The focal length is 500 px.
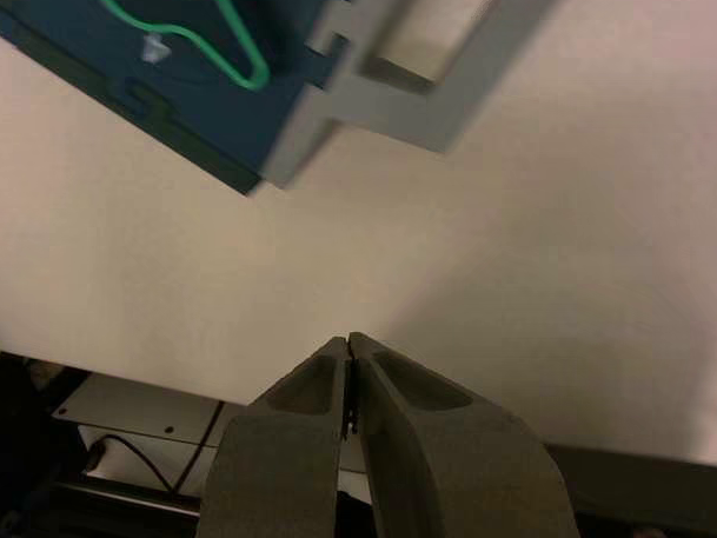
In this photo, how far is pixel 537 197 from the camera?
0.793ft

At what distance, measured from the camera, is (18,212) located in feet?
1.033

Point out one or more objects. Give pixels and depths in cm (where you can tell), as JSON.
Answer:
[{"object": "knob", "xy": [157, 50], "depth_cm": 15.3}, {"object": "handle", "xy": [424, 72]}]

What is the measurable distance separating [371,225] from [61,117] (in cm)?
18.7

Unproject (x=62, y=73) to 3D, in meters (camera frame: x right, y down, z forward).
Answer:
(-0.102, -0.068, 0.164)

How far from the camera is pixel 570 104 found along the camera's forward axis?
0.219 meters

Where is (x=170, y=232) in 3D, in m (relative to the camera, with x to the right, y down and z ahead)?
(-0.115, -0.022, 0.297)

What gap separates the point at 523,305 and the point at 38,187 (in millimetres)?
300

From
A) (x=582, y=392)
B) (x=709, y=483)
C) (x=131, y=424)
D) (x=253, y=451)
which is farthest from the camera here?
(x=131, y=424)

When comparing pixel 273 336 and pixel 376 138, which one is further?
pixel 273 336

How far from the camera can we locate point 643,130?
0.717ft

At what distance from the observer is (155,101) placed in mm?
162

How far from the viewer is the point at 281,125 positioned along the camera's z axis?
0.521 feet

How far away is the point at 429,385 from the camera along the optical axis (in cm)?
10.2

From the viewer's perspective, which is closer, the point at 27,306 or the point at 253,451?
the point at 253,451

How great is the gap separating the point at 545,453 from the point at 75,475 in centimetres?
50.6

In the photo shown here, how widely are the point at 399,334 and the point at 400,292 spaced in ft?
0.098

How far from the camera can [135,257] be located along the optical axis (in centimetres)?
31.3
